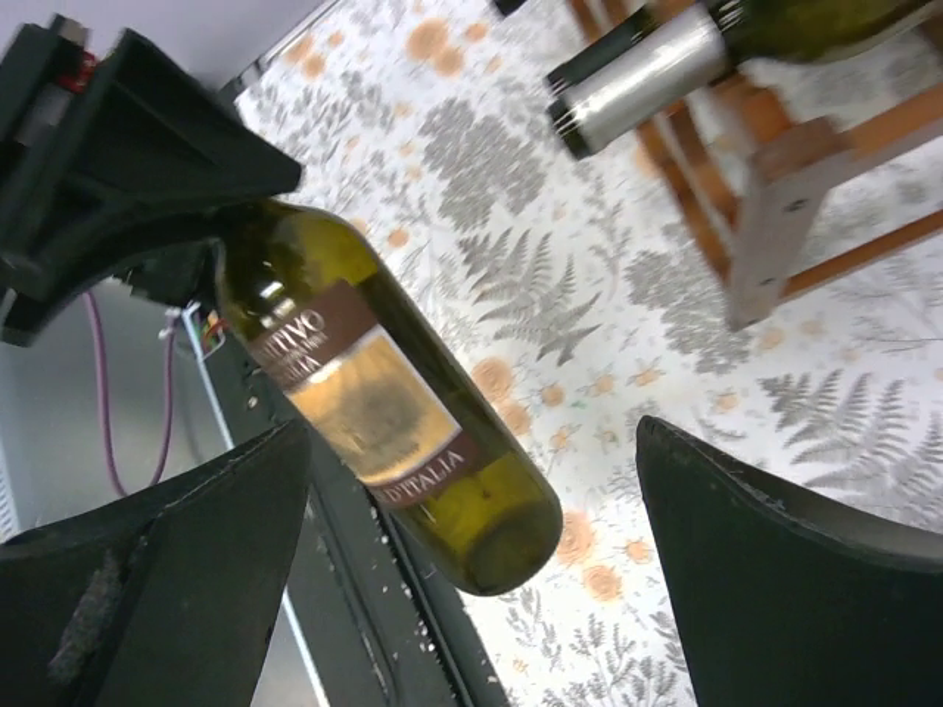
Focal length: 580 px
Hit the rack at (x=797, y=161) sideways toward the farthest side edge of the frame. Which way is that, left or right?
Left
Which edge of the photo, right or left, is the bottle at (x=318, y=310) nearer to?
Left
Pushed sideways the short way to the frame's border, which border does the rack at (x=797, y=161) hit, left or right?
Right
